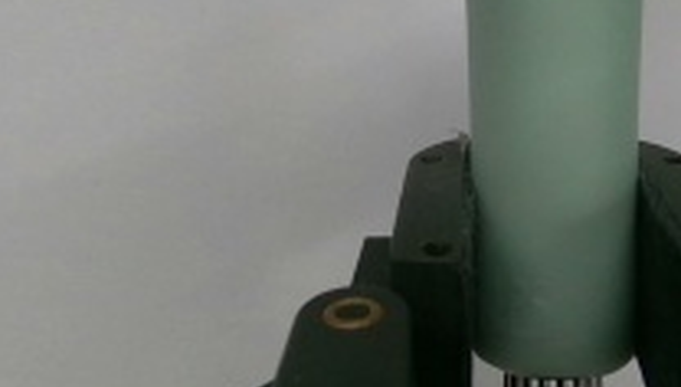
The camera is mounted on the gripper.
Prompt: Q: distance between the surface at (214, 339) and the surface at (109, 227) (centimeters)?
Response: 3.7 centimetres or so.

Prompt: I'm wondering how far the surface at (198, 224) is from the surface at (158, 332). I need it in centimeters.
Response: approx 2.6 centimetres

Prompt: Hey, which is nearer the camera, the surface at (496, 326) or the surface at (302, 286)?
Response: The nearer one is the surface at (496, 326).

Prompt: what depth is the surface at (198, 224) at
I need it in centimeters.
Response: It's 17.9 centimetres away.

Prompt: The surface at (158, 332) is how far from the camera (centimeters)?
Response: Approximately 17.2 centimetres.

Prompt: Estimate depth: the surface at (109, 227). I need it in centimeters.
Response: About 18.0 centimetres.

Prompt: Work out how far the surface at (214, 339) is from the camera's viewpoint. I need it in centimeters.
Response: The camera is 17.1 centimetres from the surface at (214, 339).

